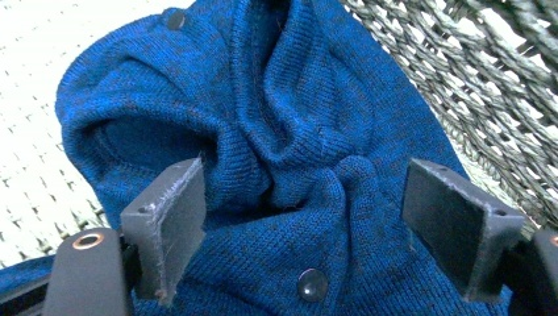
Prompt: How far into the scene is point (63, 162), counting from the camera? A rough figure will do.
Response: 0.16 metres or so.

Prompt: please estimate depth for point (388, 181)
A rough figure will do.
Response: Maybe 0.13 metres.

Prompt: How far is point (494, 229) from where the picture was taken? A rough figure will do.
Response: Approximately 0.06 metres.

Prompt: Find the distance between point (415, 175) and the camera. A rough figure will do.
Response: Depth: 0.09 metres.

Prompt: Estimate the distance from the camera to point (327, 191). A rough figure will do.
Response: 0.12 metres, roughly.

